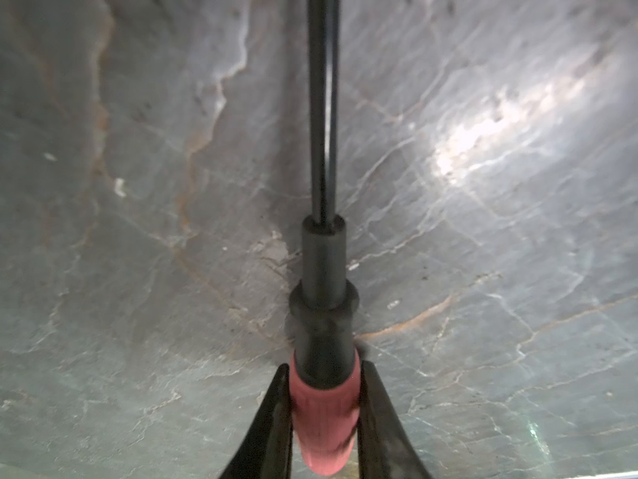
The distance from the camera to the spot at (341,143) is 2in.
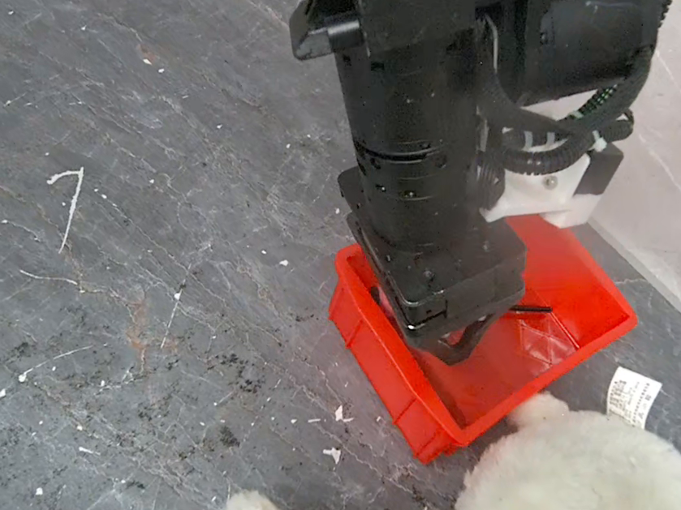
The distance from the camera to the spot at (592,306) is 16in.
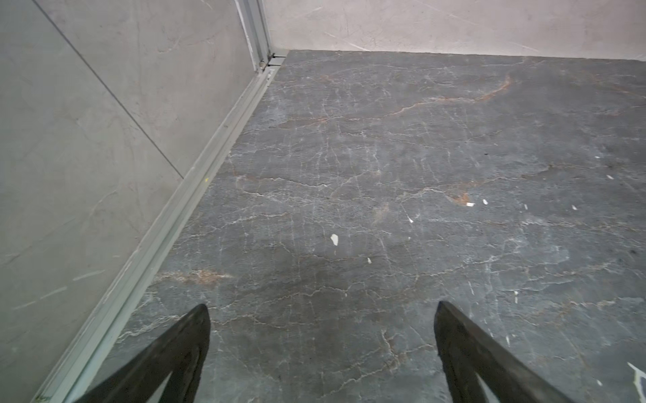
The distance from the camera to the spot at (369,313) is 7in.
